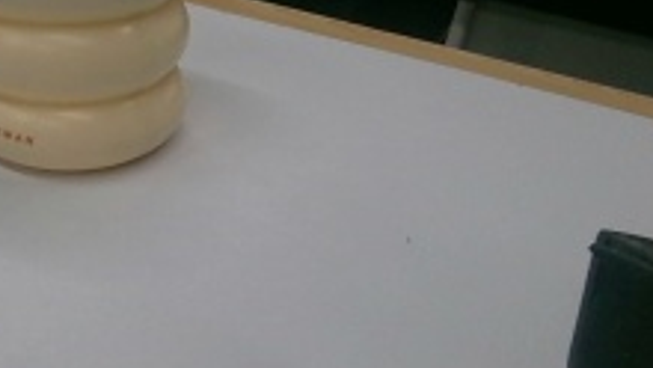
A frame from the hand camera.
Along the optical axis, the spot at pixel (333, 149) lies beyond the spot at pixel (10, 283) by 11.2 centimetres.
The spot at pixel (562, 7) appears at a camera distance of 159.8 centimetres.
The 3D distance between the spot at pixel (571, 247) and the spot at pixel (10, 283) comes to 21.5 centimetres.
